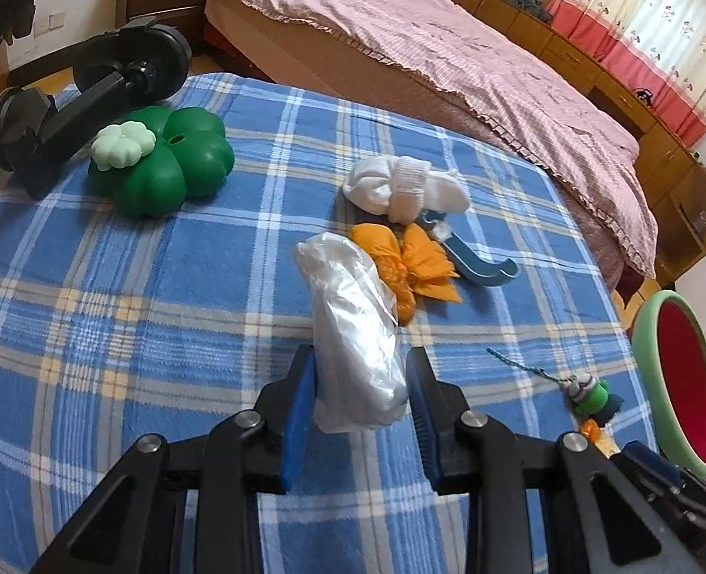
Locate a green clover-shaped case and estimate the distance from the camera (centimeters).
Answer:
[167, 162], 15.5 centimeters

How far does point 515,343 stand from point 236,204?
0.194 metres

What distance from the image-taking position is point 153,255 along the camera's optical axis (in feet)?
0.508

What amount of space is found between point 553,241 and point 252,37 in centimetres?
125.3

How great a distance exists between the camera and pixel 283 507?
0.116 meters

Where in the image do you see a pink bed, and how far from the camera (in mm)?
[425,42], 736 mm

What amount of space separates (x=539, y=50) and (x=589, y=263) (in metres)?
2.969

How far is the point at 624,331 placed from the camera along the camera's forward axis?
9.75 inches

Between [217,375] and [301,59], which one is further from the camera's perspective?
[301,59]

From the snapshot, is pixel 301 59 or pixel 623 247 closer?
pixel 623 247

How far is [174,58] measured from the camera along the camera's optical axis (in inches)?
7.08

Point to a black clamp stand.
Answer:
[90, 91]

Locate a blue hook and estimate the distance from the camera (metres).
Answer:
[480,263], 0.211 metres

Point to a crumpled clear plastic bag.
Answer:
[356, 339]

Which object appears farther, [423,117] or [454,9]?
[454,9]

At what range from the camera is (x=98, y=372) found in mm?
117

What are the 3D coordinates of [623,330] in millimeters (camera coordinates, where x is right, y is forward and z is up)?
(258, 248, -46)

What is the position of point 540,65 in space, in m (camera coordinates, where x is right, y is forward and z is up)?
(1.045, 1.378, 1.229)

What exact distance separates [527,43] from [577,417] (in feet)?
10.442

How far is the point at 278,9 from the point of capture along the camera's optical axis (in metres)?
0.829

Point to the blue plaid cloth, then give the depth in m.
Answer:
[122,290], 0.140 m

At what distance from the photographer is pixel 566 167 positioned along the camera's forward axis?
0.601 m

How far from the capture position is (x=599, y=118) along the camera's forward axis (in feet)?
3.831
